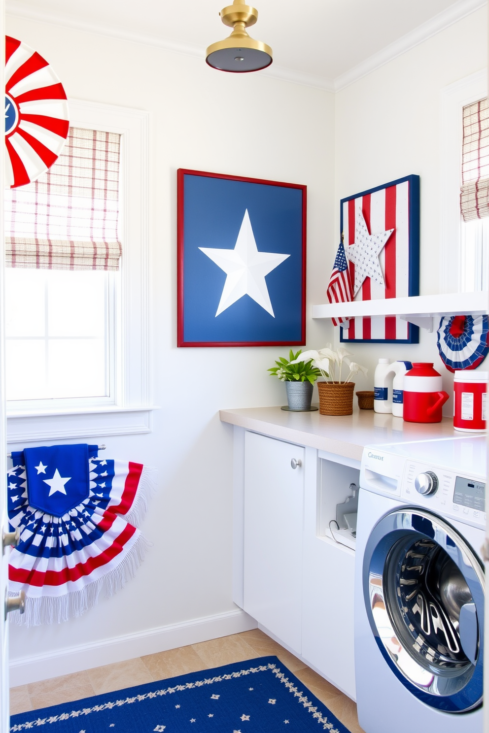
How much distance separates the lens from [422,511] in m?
1.62

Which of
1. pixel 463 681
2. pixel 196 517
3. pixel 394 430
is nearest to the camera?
pixel 463 681

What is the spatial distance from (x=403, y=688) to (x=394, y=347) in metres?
1.45

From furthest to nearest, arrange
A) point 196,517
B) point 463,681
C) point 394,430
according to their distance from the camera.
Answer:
point 196,517
point 394,430
point 463,681

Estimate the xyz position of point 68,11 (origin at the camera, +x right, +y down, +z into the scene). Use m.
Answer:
(-0.68, -1.38, 2.37)

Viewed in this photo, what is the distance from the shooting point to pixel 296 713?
2.17m

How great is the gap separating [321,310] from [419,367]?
27.3 inches

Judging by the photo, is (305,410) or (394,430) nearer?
(394,430)

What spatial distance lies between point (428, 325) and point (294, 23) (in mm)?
1335

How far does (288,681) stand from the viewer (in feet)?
7.77

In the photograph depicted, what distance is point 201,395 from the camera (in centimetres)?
276

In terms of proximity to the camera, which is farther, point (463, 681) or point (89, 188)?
point (89, 188)

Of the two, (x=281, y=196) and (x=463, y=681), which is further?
(x=281, y=196)

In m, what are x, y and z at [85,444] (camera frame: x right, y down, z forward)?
(-0.65, 0.32, 2.48)

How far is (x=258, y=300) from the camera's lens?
286 centimetres

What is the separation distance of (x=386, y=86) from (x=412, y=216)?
0.65 m

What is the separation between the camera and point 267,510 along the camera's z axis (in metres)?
2.54

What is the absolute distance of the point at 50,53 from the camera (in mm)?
2398

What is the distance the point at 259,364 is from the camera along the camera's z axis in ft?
9.50

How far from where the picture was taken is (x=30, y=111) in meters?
2.01

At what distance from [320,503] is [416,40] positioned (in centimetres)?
192

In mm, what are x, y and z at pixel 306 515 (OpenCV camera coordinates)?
(229, 552, 2260)

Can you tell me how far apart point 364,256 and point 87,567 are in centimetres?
182
